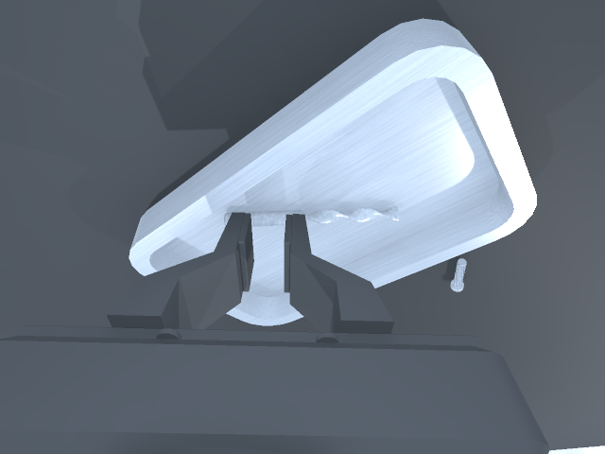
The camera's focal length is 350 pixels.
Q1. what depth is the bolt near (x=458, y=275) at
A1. 0.169 metres

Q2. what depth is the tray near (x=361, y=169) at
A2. 0.117 metres

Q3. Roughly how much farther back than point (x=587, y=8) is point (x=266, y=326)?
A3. 0.126 metres

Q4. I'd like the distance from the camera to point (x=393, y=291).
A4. 0.187 metres

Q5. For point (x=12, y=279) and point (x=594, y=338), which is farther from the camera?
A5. point (x=594, y=338)

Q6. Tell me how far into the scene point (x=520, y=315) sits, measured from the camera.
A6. 0.217 metres

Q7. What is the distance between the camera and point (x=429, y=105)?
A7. 0.100 metres

